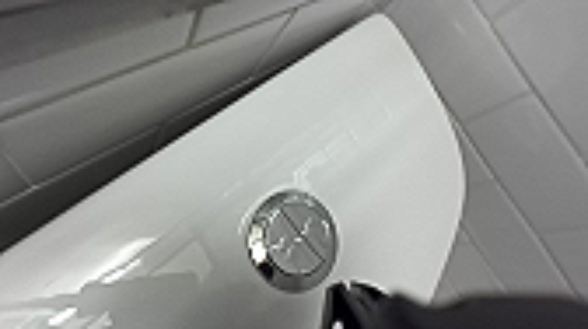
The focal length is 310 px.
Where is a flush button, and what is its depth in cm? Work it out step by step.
Pixel: (288, 239)
Endpoints: (260, 209), (324, 274)
Span in pixels = sqrt((324 - 260)^2 + (274 - 209)^2) = 91 px
Physical span: about 5.9 cm
Distance from the camera = focal length * physical span / span in pixels = 310 * 5.9 / 91 = 20.1 cm
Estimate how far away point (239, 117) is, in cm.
21.0
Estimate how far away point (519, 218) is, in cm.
37.8
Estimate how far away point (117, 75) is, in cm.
12.9
